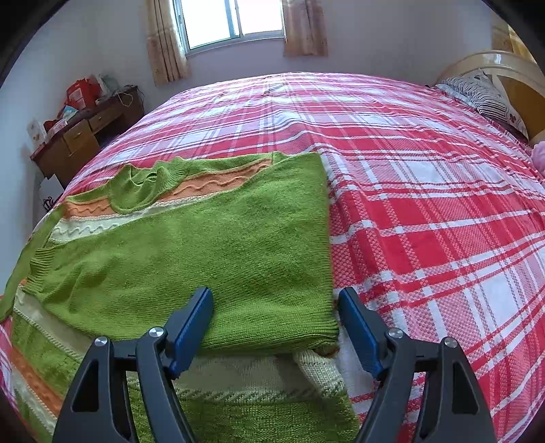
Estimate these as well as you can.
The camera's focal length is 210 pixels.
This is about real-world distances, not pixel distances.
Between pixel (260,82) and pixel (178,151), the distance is 626 mm.
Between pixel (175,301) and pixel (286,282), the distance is 66 mm.
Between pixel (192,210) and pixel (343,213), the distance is 122 mm.
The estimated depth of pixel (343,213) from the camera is 150 mm.
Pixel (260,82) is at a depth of 673 mm.
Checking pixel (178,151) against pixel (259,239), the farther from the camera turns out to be pixel (178,151).
